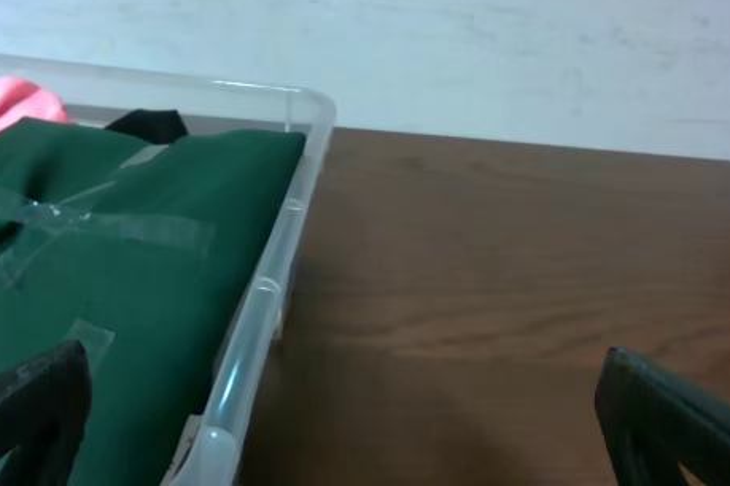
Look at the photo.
Is the gripper going to be short of the black garment @ (x=158, y=127) even after moving 45 cm in the direction it points? no
Is the gripper going to be short of the dark green garment @ (x=140, y=270) even after moving 4.8 cm in the direction it points? yes
L/R offset to the black garment @ (x=158, y=127) from the tips? (Unit: centimetres) Count right as positive. -11.9
Looking at the image, how far left or right of the fingertips is the dark green garment @ (x=140, y=270)? (Unit: centimetres) Use signs: + is right. -6.7
